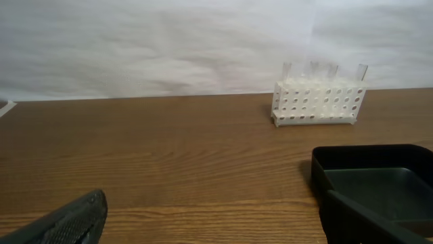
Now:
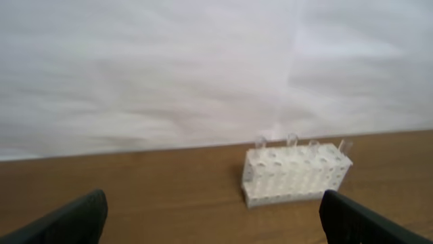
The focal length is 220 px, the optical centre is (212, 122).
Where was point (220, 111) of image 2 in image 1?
[252, 59]
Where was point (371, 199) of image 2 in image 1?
[390, 125]
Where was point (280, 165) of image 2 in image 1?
[304, 85]
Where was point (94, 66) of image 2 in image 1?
[155, 17]
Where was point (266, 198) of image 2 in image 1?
[292, 118]
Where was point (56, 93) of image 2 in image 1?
[126, 40]
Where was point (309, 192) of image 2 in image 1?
[330, 116]
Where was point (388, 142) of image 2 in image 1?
[413, 92]
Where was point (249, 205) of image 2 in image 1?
[278, 124]
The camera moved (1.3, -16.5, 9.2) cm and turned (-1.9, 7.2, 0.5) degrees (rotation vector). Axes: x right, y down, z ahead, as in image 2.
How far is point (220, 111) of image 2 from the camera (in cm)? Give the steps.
In image 1: (252, 59)
Lens distortion: small
Corrected for the turn = (252, 59) rotated by (1.9, -7.2, -0.5) degrees = (224, 52)
Disparity in y = 52 - 111 = -59 px
Pixels from centre = 52 - 122 = -70 px
Depth = (focal length × move down - pixels from centre × move ahead) / disparity = (220 × (-16.5) - (-70) × 9.2) / (-59) = (-3630 - (-644)) / (-59) = -2986 / (-59) = 50.6 cm
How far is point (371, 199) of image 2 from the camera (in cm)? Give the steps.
In image 1: (390, 125)
Lens distortion: small
Corrected for the turn = (390, 125) rotated by (1.9, -7.2, -0.5) degrees = (348, 116)
Disparity in y = 116 - 199 = -83 px
Pixels from centre = 116 - 122 = -6 px
Depth = (focal length × move down - pixels from centre × move ahead) / disparity = (220 × (-16.5) - (-6) × 9.2) / (-83) = (-3630 - (-55.2)) / (-83) = -3574.8 / (-83) = 43.1 cm
